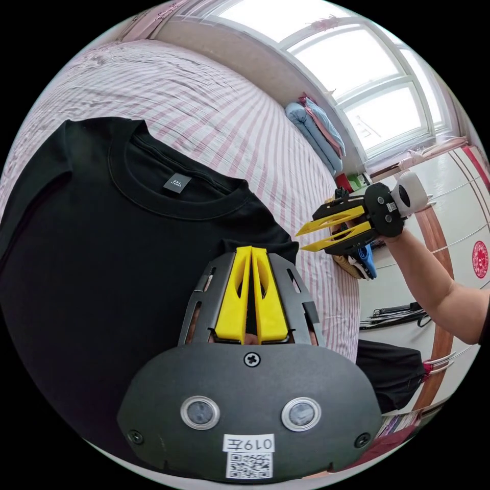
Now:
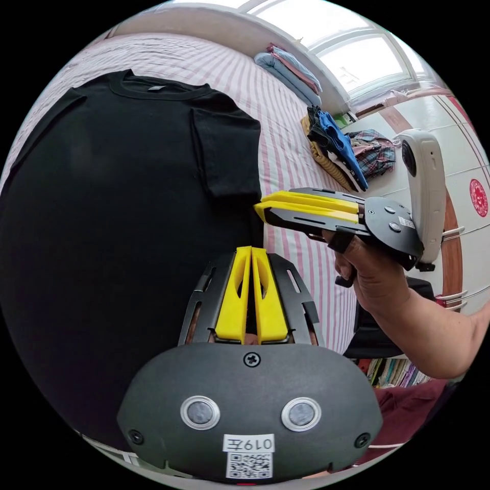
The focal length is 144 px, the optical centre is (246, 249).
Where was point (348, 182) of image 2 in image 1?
[360, 276]
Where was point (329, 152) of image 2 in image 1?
[350, 258]
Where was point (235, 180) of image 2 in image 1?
hidden
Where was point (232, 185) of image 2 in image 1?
hidden
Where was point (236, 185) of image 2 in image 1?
hidden
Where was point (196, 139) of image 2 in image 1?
hidden
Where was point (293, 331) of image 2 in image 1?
on the gripper
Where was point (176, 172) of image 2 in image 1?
hidden
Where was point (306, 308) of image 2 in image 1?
on the gripper
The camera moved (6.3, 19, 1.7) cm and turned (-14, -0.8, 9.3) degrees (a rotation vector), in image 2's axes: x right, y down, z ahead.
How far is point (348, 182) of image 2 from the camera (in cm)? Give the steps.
Same point in image 1: (360, 276)
Lens distortion: too large to triangulate
Depth ≈ 50.0 cm
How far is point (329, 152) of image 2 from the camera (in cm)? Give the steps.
Same point in image 1: (350, 258)
Lens distortion: too large to triangulate
Depth ≈ 36.2 cm
